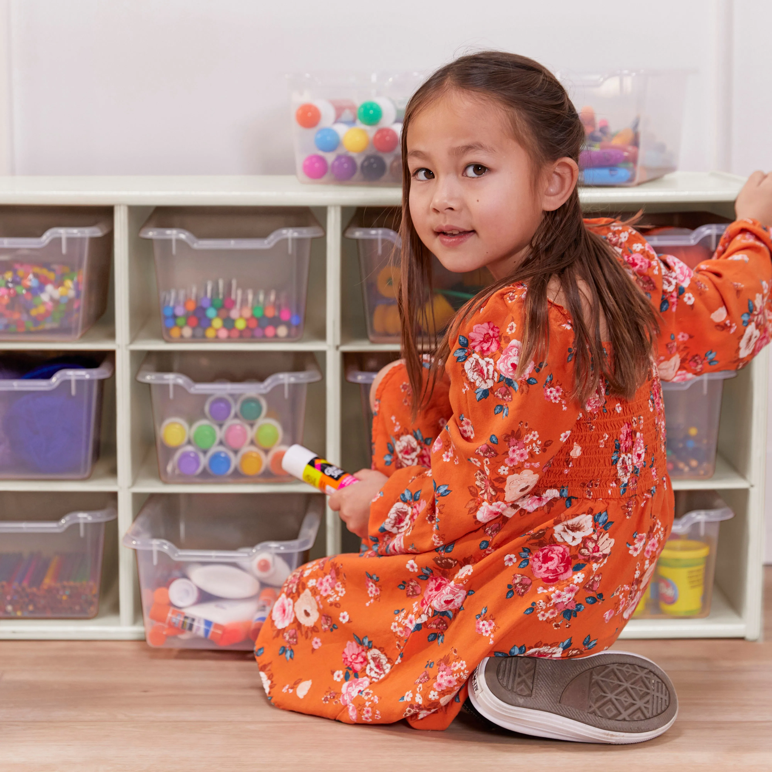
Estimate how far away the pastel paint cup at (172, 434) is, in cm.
281.5
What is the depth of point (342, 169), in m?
2.797
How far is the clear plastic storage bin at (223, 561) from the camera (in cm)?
280.0
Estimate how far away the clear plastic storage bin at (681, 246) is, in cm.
279.5
